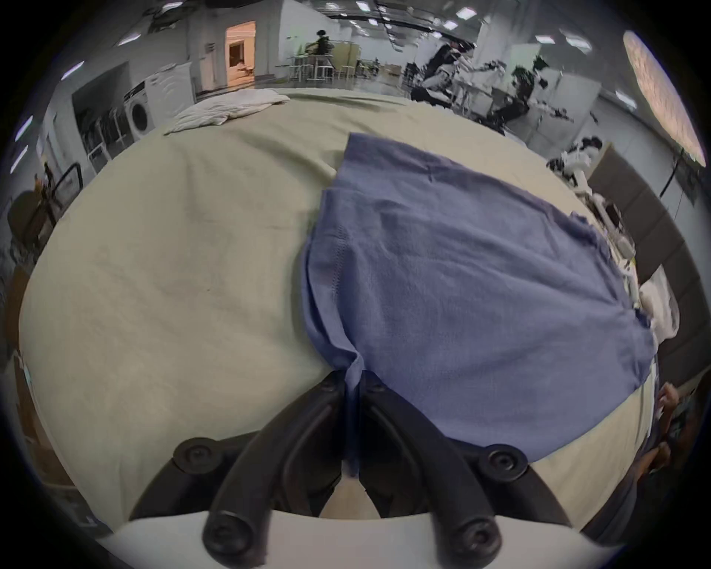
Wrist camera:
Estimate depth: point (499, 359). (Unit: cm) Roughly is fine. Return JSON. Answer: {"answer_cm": 14}
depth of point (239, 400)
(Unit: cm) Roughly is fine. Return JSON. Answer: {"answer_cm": 8}
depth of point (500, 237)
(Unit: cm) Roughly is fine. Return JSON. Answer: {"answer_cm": 20}
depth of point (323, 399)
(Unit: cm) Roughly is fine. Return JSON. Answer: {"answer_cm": 9}
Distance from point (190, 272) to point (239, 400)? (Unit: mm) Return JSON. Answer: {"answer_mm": 93}
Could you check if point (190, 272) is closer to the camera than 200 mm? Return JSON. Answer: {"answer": true}
